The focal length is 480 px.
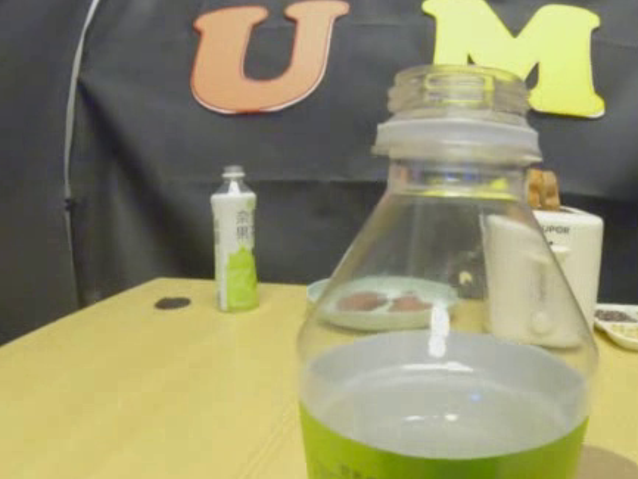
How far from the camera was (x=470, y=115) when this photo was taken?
87 mm

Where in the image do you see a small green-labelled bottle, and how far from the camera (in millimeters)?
(236, 240), 586 millimeters

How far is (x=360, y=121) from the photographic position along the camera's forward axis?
2.566 ft

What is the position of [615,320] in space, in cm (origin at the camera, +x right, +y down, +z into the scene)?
(34.8, 9.9, 47.7)

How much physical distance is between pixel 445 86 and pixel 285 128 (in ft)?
2.436

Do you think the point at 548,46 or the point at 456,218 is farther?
the point at 548,46

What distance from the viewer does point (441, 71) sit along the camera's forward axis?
0.294 feet

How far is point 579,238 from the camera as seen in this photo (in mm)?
404

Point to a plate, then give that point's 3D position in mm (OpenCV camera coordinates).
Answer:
[377,302], at (10, 13, 83)

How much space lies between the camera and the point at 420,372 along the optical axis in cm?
7.4

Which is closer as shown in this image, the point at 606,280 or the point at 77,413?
the point at 77,413

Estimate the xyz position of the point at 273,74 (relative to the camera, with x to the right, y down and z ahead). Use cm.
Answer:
(-9.8, -34.5, 81.2)

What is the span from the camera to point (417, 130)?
88 millimetres

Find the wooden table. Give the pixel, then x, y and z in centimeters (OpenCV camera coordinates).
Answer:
(71, 451), at (-17.3, 13.9, 25.0)

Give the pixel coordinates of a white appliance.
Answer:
(569,252)

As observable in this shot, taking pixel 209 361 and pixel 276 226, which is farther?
pixel 276 226

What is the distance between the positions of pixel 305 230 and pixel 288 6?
1.670 ft

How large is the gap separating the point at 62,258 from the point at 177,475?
0.738 m

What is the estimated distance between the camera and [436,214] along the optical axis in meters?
0.086

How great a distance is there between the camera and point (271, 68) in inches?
31.99

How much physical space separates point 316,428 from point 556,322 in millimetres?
50
